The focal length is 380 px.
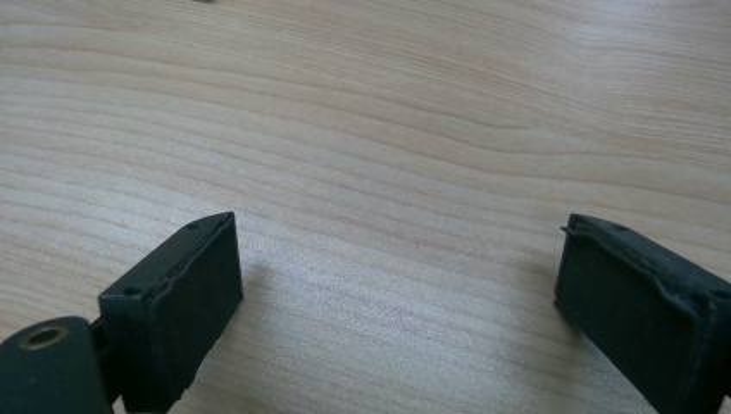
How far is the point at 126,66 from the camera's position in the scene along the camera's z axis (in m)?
0.141

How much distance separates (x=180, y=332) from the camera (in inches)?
2.47

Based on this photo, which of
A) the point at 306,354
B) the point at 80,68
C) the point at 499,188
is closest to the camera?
the point at 306,354

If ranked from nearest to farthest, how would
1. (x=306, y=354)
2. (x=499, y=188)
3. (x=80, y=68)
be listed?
(x=306, y=354)
(x=499, y=188)
(x=80, y=68)

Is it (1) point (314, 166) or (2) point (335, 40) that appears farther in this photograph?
(2) point (335, 40)

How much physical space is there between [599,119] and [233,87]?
129mm

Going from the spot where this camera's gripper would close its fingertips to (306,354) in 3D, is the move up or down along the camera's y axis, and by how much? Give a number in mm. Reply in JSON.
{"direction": "down", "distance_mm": 31}

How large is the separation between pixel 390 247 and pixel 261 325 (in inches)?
1.60

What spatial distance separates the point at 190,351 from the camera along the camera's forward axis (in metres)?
0.066

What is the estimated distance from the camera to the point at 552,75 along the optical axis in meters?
0.137

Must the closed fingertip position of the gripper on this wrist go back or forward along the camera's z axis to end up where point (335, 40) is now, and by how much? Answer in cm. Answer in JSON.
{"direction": "forward", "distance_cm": 3.4}

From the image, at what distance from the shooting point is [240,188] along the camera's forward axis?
0.117 meters

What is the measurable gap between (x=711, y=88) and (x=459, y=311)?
12.6 centimetres

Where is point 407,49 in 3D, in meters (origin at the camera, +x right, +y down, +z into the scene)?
(0.016, -0.060, 0.144)

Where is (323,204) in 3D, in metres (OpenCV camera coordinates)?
(-0.013, -0.001, 0.114)

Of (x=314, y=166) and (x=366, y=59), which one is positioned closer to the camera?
(x=314, y=166)

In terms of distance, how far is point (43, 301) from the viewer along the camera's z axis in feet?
0.332

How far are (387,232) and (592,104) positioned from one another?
8.7cm

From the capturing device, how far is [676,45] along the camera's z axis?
0.143m

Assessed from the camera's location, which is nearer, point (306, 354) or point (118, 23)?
point (306, 354)

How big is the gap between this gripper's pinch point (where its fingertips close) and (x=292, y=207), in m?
0.031

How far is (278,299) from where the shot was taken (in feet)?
0.332

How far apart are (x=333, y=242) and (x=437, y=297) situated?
3.3 cm

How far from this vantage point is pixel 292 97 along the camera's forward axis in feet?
0.437

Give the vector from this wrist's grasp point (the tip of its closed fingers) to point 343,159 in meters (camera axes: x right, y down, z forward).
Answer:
(-0.016, -0.022, 0.009)

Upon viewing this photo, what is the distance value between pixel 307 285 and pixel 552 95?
0.349ft

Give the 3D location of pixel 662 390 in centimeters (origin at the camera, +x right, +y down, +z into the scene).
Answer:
(4.8, 3.0, 6.0)
